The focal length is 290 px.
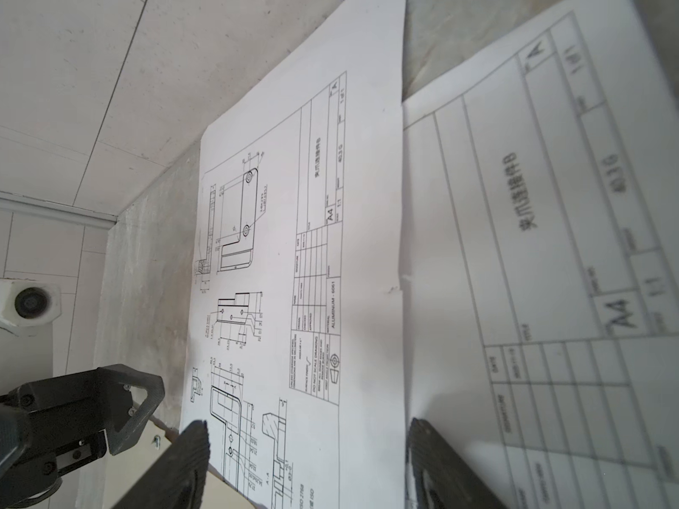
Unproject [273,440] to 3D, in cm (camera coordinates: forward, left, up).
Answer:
(14.5, 3.6, -9.3)

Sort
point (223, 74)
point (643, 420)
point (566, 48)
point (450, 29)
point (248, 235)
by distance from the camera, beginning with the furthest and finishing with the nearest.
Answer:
point (223, 74) > point (248, 235) > point (450, 29) > point (566, 48) > point (643, 420)

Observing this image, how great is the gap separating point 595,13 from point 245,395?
205mm

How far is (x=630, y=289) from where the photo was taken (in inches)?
2.88

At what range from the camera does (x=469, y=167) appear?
10.1 centimetres

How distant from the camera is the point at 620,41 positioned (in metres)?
0.082

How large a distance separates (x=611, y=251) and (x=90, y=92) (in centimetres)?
36.6

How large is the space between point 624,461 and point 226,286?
0.200 m

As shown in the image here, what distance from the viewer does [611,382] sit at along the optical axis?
72 mm

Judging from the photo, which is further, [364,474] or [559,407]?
[364,474]

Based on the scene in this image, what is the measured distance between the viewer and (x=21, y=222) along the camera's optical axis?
0.555 m

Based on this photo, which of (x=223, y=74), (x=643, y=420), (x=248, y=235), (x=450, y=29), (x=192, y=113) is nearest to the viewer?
(x=643, y=420)

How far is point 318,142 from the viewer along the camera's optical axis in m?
0.155

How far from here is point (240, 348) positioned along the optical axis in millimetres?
179

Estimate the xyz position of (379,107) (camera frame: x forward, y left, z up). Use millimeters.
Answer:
(130, -16, 59)

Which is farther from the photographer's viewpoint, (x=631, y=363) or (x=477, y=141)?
(x=477, y=141)

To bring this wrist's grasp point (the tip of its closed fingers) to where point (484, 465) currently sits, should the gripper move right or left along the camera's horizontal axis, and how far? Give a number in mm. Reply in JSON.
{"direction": "right", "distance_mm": 53}

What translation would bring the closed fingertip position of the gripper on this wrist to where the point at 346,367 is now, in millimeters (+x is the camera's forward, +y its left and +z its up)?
(30, -14, 10)

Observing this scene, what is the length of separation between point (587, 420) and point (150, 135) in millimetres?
388

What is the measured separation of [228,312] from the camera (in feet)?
0.637

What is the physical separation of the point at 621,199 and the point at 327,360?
10.6 cm

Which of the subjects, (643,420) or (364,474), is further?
(364,474)

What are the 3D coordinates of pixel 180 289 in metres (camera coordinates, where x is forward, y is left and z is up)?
(0.262, 0.156, -0.032)

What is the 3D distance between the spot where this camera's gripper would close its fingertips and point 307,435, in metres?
0.047

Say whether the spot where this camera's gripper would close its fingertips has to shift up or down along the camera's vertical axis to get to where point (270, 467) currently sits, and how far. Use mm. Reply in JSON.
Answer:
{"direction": "down", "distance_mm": 51}

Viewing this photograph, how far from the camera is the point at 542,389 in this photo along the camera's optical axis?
3.13 inches

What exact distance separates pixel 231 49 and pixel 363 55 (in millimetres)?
105
